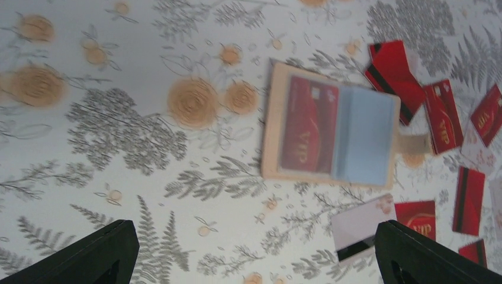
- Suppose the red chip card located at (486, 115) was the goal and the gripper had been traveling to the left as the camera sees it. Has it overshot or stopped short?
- overshot
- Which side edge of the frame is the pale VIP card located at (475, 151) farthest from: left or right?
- left
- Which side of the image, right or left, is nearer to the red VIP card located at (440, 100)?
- right
